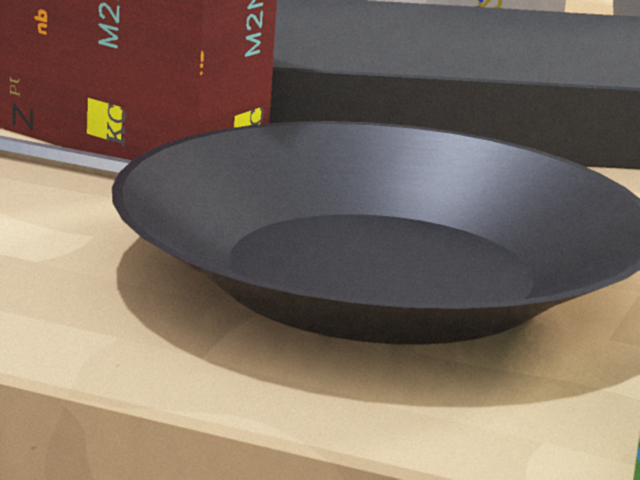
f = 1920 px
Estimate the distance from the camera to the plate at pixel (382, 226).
57.5 cm
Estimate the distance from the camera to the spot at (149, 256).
55.0 cm
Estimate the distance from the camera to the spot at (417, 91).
64.6 cm
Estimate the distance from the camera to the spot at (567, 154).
65.6 cm
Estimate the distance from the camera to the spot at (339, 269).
53.9 cm
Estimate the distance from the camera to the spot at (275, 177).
58.6 cm
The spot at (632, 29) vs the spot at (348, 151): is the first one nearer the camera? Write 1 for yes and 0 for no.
0
